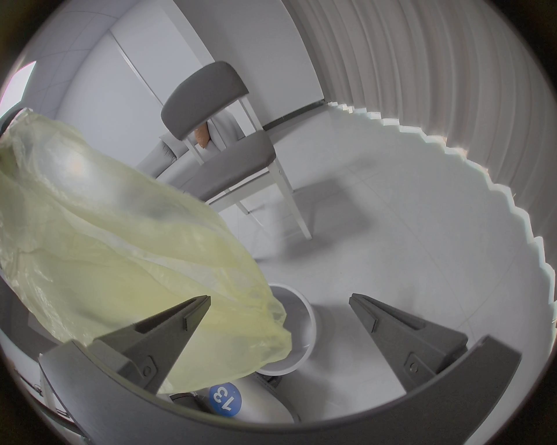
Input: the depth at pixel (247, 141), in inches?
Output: Approximately 21.4 inches
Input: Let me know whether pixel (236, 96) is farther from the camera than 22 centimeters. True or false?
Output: True
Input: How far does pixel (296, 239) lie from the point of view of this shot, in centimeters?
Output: Approximately 71.9 centimeters
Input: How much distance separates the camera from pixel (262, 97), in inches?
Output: Approximately 65.4 inches
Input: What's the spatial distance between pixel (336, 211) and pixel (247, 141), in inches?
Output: Approximately 20.1 inches
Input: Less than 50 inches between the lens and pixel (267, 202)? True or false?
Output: True
